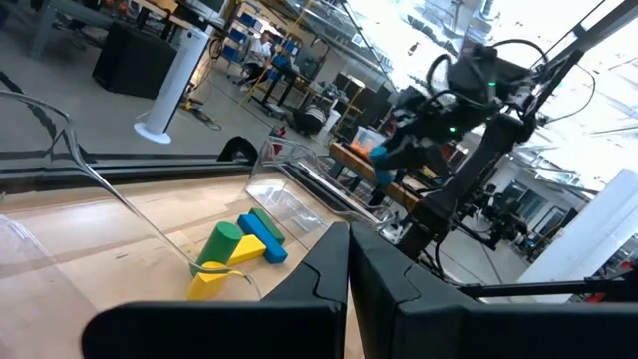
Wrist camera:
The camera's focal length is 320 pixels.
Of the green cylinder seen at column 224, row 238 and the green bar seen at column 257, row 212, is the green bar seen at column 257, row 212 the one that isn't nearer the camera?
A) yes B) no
A
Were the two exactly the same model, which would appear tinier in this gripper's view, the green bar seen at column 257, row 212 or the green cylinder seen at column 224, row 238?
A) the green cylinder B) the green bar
B
